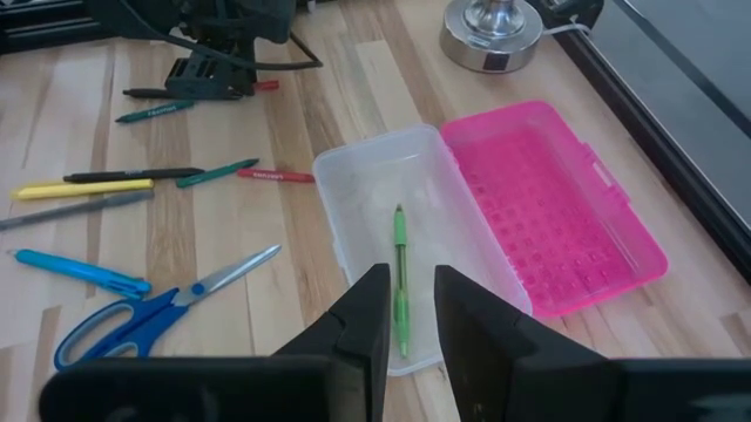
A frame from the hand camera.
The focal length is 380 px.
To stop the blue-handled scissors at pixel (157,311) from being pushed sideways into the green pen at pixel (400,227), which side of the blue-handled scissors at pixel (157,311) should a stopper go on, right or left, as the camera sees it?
Right.
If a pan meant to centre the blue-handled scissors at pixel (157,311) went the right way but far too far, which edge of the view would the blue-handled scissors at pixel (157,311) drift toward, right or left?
Right.
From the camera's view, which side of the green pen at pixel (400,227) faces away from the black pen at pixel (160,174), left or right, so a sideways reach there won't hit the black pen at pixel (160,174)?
Right.
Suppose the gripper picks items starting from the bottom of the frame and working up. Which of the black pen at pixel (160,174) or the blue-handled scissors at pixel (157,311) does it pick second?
The black pen.
